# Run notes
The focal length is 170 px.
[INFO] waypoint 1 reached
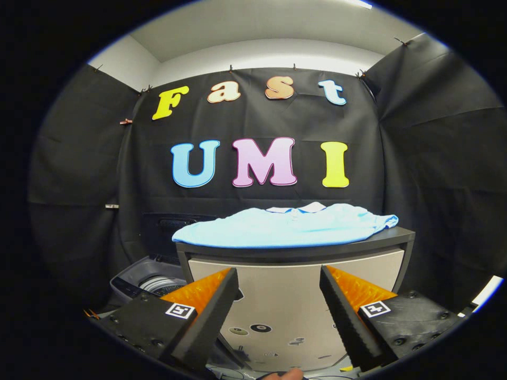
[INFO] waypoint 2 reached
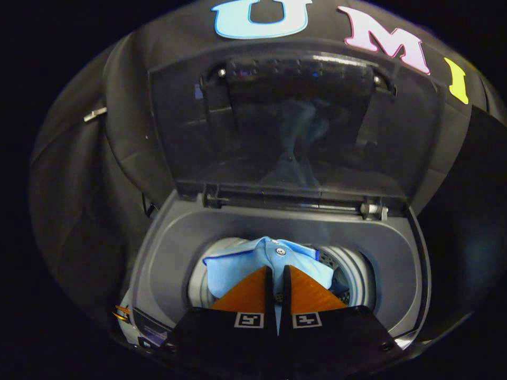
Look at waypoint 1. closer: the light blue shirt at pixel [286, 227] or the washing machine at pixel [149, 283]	the light blue shirt
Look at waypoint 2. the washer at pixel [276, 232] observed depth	0.23 m
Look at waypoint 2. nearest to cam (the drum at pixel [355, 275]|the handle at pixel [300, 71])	the handle
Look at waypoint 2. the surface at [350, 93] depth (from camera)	0.12 m
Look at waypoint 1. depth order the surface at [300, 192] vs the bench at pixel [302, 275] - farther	the surface at [300, 192]
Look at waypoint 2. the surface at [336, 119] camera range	0.15 m
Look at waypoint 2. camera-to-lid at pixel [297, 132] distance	0.17 m
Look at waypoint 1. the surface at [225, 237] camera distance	0.26 m
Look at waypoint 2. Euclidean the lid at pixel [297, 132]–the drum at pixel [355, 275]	0.24 m
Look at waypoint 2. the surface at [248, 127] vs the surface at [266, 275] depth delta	0.06 m
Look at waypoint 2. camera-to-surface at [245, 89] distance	0.15 m
